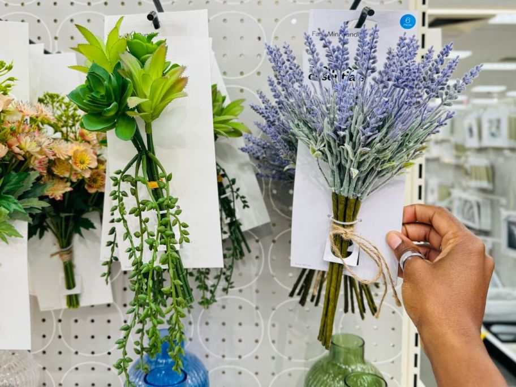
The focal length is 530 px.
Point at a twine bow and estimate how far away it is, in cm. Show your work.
Position in the image: (370, 252)
Endpoints: (332, 218), (400, 305)
Apparent span = √((400 - 332)² + (305 - 218)²) = 110 px
Real span ≈ 9.3 cm
Depth = focal length · real span / apparent span = 530 · 9.3 / 110 = 44.8 cm
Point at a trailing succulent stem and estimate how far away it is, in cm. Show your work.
Position in the image: (150, 256)
Endpoints: (146, 369), (148, 125)
Apparent span = √((148 - 146)² + (369 - 125)²) = 244 px
Real span ≈ 19.7 cm
Depth = focal length · real span / apparent span = 530 · 19.7 / 244 = 42.8 cm
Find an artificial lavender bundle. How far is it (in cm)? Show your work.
Position in the image: (361, 125)
Endpoints: (323, 342), (377, 28)
Apparent span = √((377 - 323)² + (342 - 28)²) = 319 px
Real span ≈ 24.9 cm
Depth = focal length · real span / apparent span = 530 · 24.9 / 319 = 41.4 cm
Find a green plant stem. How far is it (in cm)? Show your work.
Position in the image: (336, 269)
Endpoints: (325, 345), (346, 197)
Apparent span = √((346 - 325)² + (345 - 197)²) = 149 px
Real span ≈ 12.9 cm
Depth = focal length · real span / apparent span = 530 · 12.9 / 149 = 45.9 cm
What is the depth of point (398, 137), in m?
0.410
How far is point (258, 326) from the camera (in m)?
0.574
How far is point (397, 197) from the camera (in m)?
0.453
